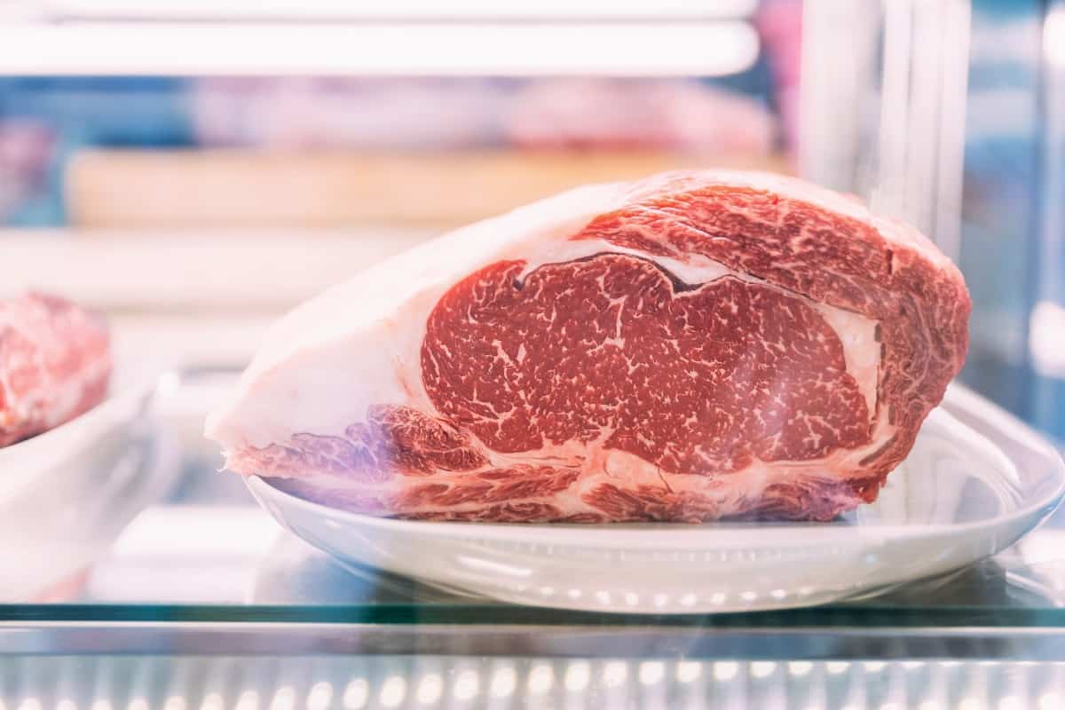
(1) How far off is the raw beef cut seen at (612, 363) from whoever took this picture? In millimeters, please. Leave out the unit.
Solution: 479
